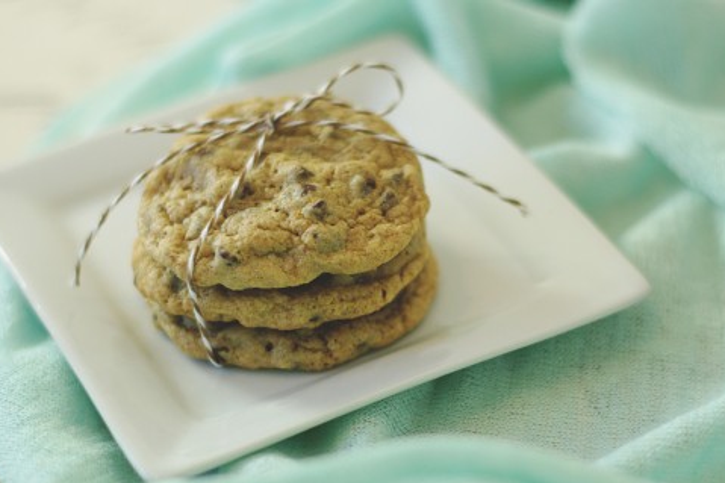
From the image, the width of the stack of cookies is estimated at 7.7 cm.
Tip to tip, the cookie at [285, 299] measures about 7.1 cm.
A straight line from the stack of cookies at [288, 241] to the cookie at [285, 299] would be 1.5 cm long.
